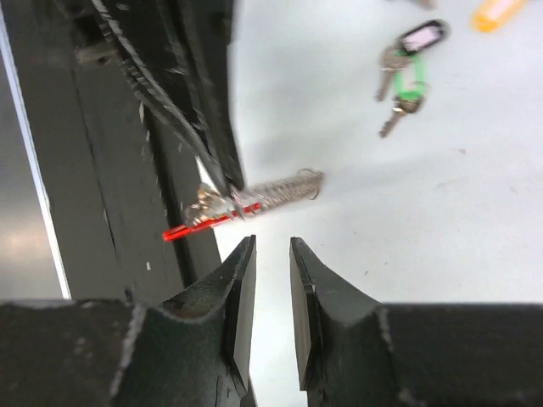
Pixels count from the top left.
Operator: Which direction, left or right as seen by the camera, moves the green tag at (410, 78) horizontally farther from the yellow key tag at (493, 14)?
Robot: left
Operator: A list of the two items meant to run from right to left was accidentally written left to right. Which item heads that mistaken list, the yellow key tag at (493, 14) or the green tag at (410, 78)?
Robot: the green tag
